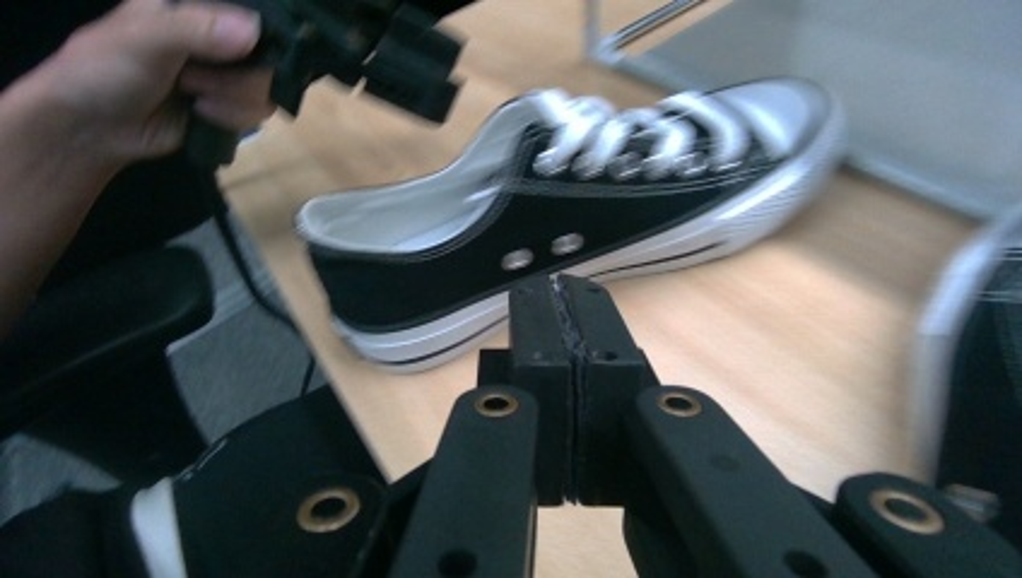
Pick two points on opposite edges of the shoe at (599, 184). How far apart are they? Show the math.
Actual size: about 23.9 cm
Endpoints: (327, 288), (830, 97)
Size in pixels = sqrt((830 - 327)^2 + (288 - 97)^2) = 538 px
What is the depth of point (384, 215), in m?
0.249
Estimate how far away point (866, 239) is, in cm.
23.9
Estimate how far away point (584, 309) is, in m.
0.096
